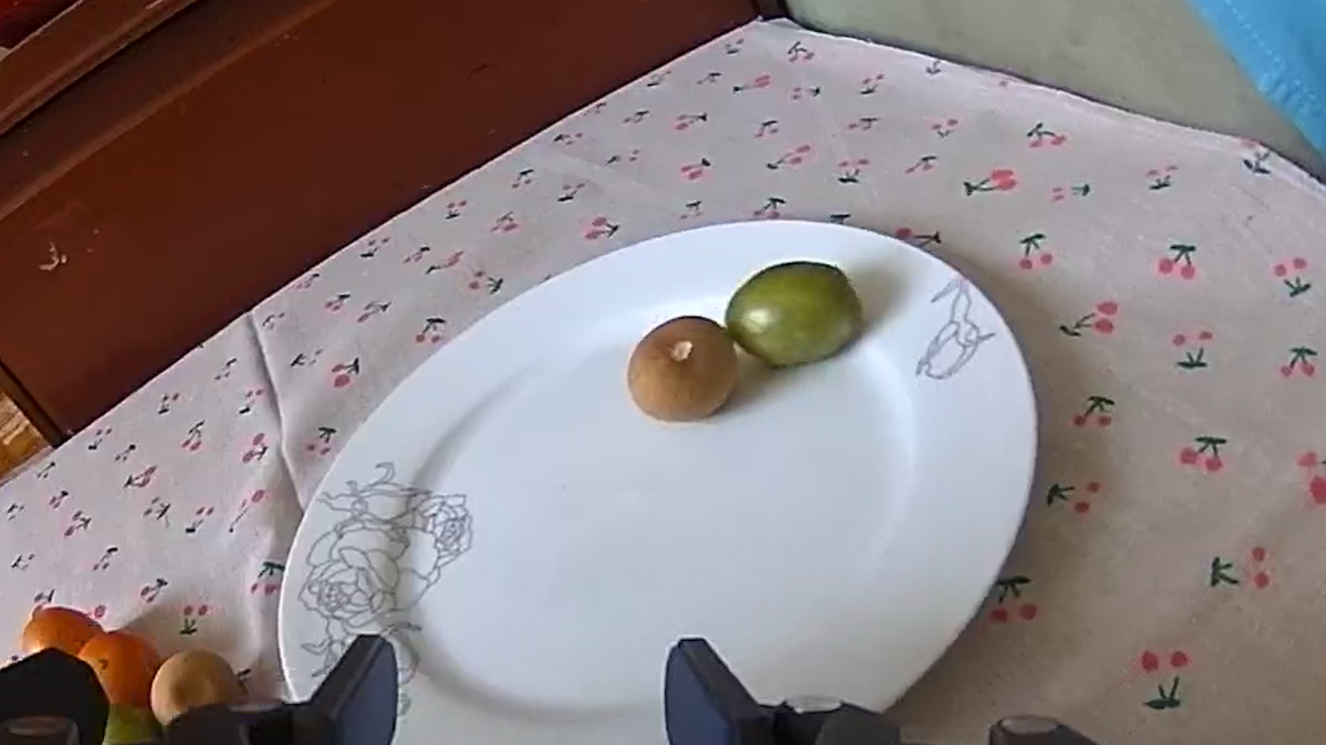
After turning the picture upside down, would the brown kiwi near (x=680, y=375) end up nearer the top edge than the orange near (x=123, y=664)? No.
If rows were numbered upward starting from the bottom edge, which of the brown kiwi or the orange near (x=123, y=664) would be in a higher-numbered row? The brown kiwi.
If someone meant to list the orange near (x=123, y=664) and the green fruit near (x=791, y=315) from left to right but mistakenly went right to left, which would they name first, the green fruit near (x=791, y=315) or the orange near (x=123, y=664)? The green fruit.
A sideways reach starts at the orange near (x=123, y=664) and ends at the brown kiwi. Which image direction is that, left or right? Right.
